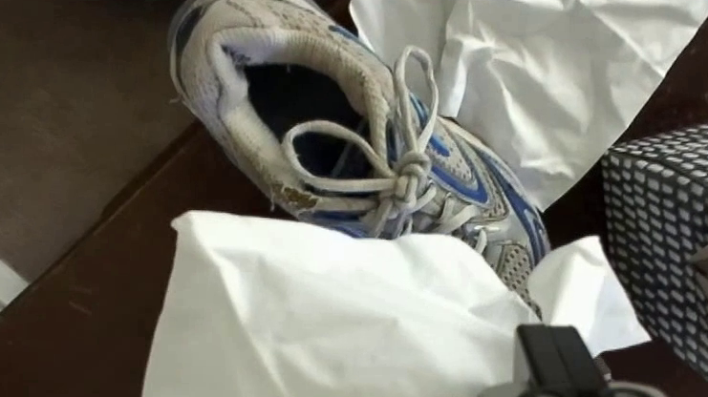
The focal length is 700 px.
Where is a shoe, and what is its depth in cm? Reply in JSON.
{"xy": [371, 167], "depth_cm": 33.2}
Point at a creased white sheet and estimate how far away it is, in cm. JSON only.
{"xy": [554, 24], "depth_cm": 41.0}
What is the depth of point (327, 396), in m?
0.176
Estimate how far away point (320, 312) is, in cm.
18.4
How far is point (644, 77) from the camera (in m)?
0.434
